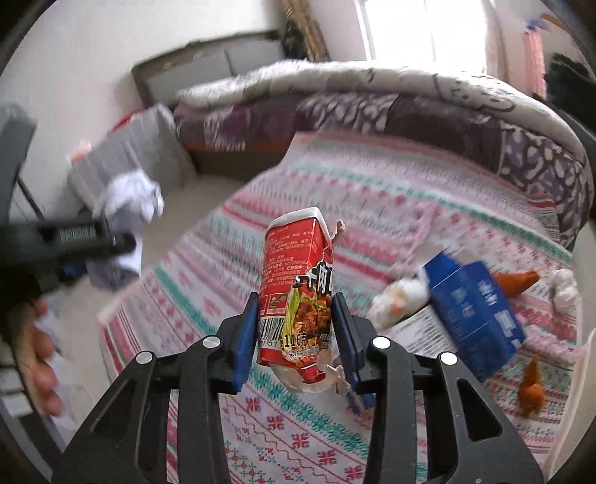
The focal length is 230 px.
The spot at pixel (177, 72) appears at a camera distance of 1139 mm.
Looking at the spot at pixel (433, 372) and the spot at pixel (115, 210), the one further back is the spot at pixel (115, 210).
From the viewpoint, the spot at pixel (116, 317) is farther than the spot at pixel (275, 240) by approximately 163 mm.
